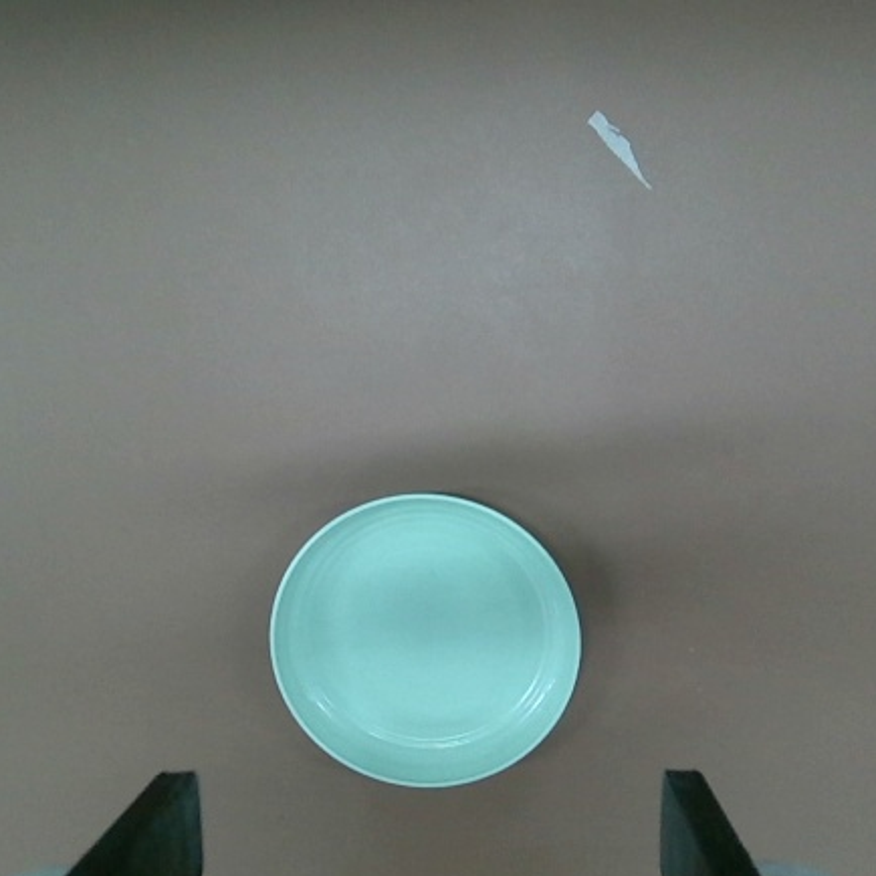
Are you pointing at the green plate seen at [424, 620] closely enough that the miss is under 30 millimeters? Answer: nope
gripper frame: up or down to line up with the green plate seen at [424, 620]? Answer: down
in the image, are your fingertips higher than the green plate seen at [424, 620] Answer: nope
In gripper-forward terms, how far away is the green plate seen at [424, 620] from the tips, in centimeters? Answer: 35.0 centimeters
